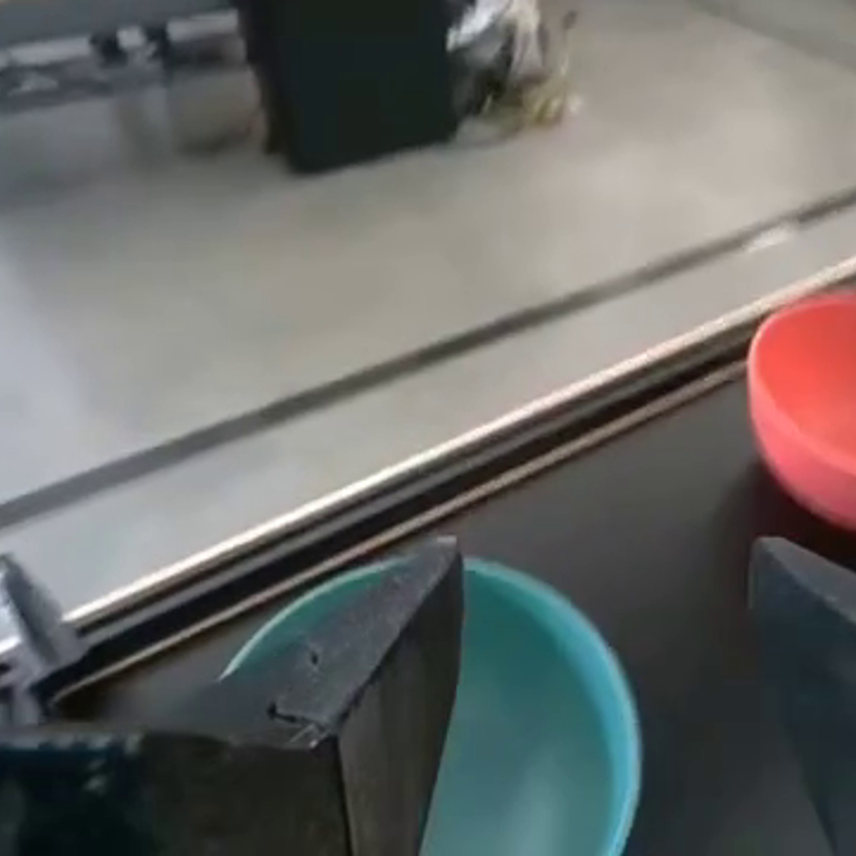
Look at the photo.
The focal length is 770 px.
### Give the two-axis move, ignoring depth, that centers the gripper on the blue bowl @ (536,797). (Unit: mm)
12 to the left and 187 down

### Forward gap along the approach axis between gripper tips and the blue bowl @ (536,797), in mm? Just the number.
144

